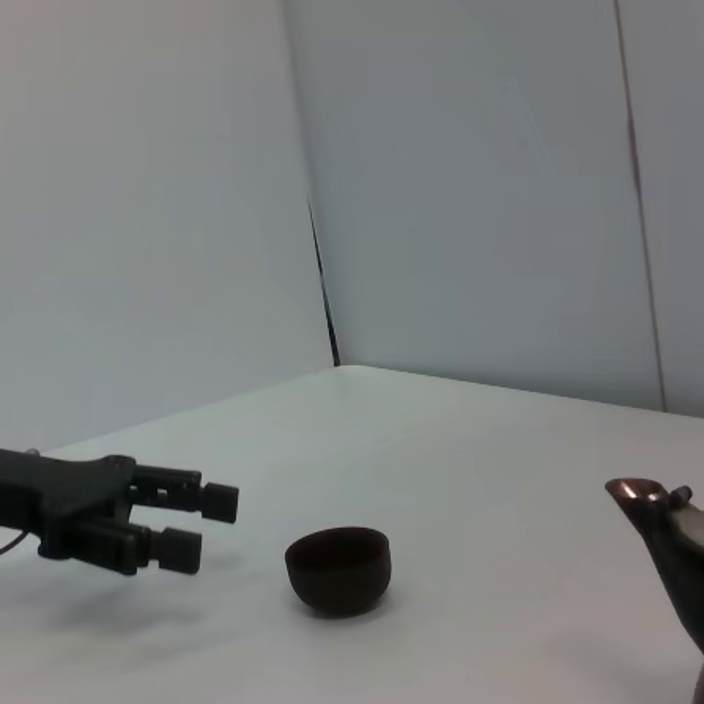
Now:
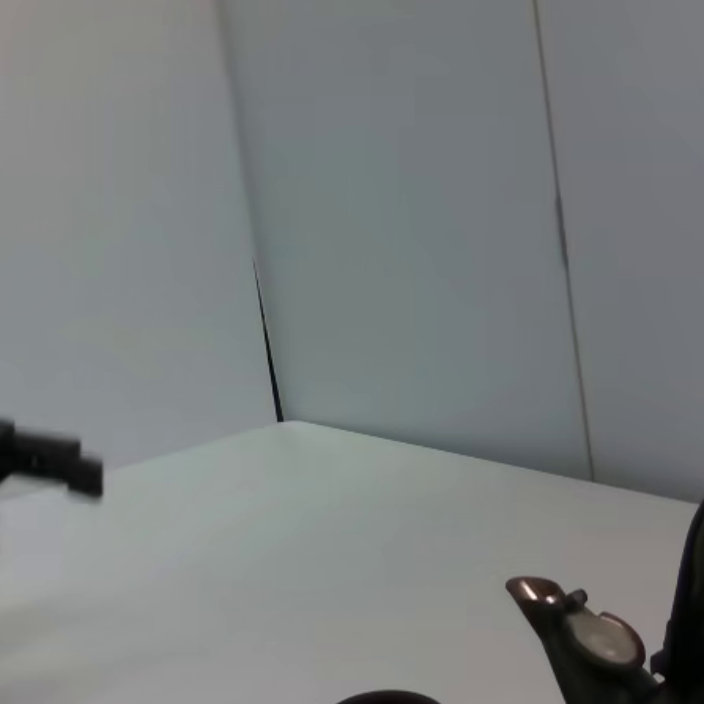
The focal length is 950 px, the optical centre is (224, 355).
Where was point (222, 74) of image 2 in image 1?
[274, 14]
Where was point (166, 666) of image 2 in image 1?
[244, 593]
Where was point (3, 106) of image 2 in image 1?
[57, 53]
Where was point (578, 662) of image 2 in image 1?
[683, 557]
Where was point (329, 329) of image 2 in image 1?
[388, 271]
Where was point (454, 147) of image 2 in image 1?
[518, 75]
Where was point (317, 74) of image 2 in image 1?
[373, 8]
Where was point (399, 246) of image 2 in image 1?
[460, 181]
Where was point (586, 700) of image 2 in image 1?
[693, 593]
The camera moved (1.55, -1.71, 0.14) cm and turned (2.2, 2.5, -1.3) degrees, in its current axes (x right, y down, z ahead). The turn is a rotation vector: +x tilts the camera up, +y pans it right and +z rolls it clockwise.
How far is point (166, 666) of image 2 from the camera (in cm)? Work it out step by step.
Same point in image 1: (244, 593)
Lens distortion: small
With the camera's turn undone = (244, 593) rotated by (-2.2, -2.5, 1.3) degrees = (197, 632)
Shift in y = 632 - 666 = -34 px
Pixels from centre = 632 - 355 = 277 px
Depth = (focal length * move down - pixels from centre * move ahead) / shift = (950 * (-1.71) - 277 * 0.14) / (-34) = (-1624.5 - 38.78) / (-34) = -1663.28 / (-34) = 48.9 cm
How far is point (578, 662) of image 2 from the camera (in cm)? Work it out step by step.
Same point in image 1: (683, 557)
Lens distortion: small
With the camera's turn undone = (683, 557) rotated by (-2.2, -2.5, 1.3) degrees = (632, 601)
Shift in y = 601 - 662 = -61 px
Pixels from centre = 601 - 355 = 246 px
Depth = (focal length * move down - pixels from centre * move ahead) / shift = (950 * (-1.71) - 246 * 0.14) / (-61) = (-1624.5 - 34.44) / (-61) = -1658.94 / (-61) = 27.2 cm
